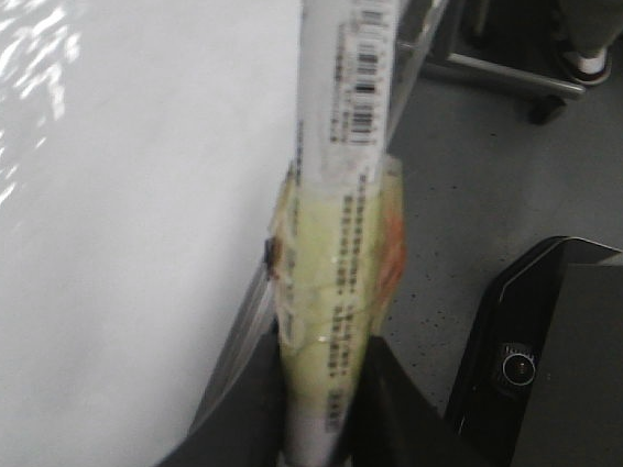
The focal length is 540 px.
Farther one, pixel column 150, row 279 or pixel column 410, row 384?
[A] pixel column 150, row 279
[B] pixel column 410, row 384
A
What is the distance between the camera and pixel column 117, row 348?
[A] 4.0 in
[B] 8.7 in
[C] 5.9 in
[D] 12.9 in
B
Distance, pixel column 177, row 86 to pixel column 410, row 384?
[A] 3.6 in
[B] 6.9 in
B
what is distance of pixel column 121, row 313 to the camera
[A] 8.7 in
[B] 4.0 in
A
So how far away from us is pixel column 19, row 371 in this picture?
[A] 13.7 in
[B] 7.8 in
B
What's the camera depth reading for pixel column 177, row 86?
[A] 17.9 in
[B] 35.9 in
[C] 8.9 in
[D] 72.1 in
C
